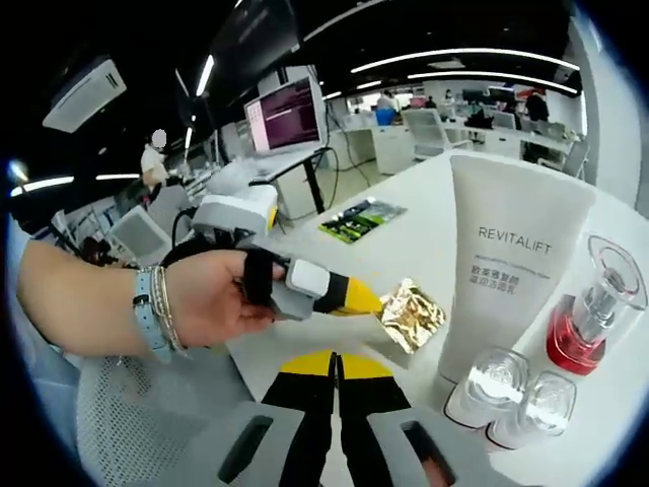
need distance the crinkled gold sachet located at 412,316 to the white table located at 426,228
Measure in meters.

The distance is about 0.222 m.

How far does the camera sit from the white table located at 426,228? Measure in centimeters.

That's 36.2 cm.

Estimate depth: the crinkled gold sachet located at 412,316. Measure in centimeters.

18.7 cm from the camera.

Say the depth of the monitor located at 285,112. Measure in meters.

Looks like 0.581 m.

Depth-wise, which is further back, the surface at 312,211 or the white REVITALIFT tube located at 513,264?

Looks like the surface at 312,211.

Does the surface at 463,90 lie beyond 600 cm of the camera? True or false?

false

